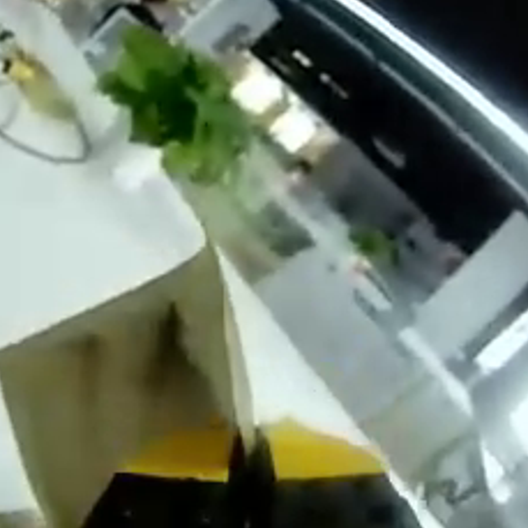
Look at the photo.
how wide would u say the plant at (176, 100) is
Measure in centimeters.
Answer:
Around 20.0 centimeters, I'd say.
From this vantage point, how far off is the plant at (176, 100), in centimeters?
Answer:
About 90.1 centimeters.
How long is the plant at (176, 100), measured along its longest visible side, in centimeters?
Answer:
32.2 centimeters end to end.
